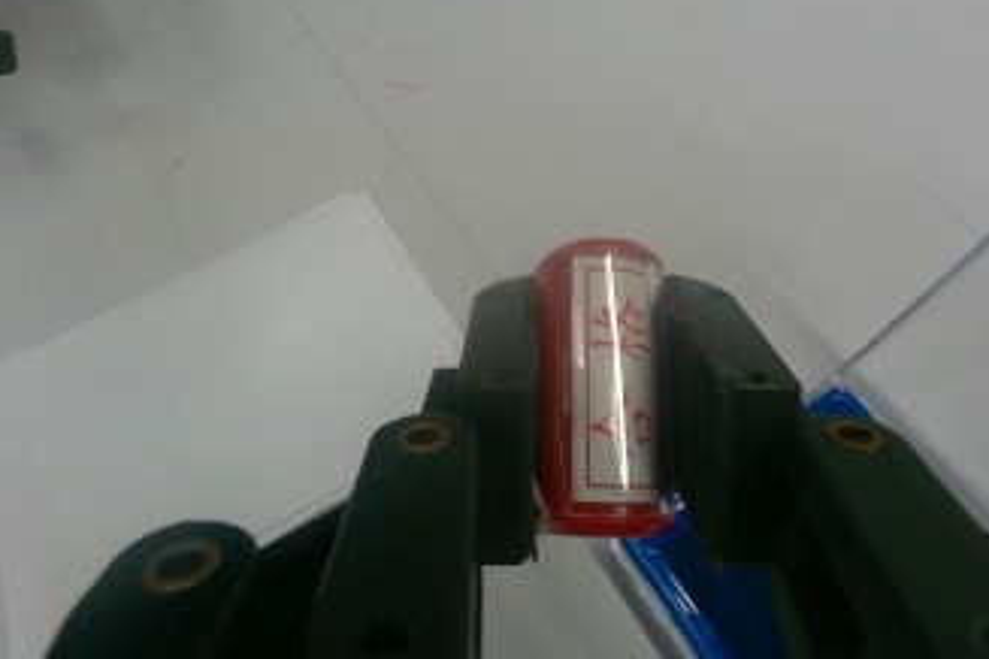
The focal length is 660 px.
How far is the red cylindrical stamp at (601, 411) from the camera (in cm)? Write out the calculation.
True size ~ 4.0 cm
Edge pixels: (595, 239), (606, 532)
Size in the image = sqrt((606 - 595)**2 + (532 - 239)**2) = 293 px
Distance from the camera = focal length * true size / size in the image = 660 * 4.0 / 293 = 9.0 cm
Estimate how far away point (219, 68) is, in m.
0.302
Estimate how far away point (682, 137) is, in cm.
26.8
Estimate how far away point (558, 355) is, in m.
0.091
